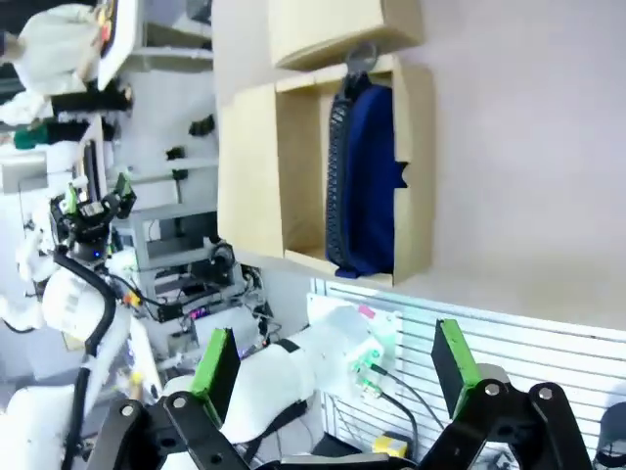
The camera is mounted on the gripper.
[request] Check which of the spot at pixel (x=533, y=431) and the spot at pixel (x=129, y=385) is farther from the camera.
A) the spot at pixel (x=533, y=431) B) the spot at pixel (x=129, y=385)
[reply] B
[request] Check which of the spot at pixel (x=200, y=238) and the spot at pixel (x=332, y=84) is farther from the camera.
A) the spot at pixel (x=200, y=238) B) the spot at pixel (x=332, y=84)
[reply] A
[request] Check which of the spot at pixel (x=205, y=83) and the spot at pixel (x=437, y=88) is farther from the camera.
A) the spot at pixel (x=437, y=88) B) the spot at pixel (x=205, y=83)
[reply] B
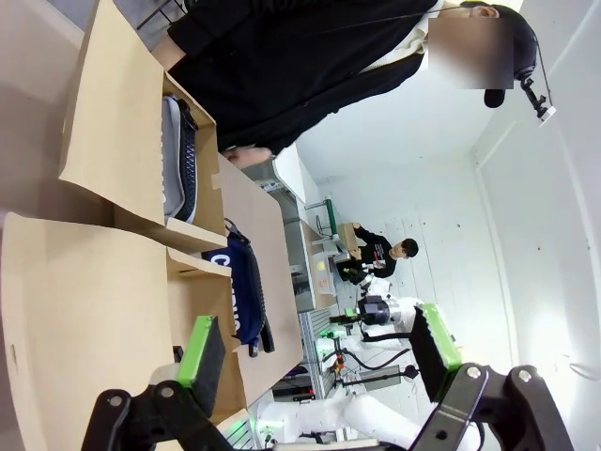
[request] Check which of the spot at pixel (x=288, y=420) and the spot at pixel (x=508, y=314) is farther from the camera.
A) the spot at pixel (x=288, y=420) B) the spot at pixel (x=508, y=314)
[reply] B
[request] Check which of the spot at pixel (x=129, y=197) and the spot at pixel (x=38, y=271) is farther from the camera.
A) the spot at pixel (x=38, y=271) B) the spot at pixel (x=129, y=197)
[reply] B
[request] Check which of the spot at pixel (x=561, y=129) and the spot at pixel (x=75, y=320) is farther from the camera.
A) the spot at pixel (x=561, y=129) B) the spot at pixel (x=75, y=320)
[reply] A
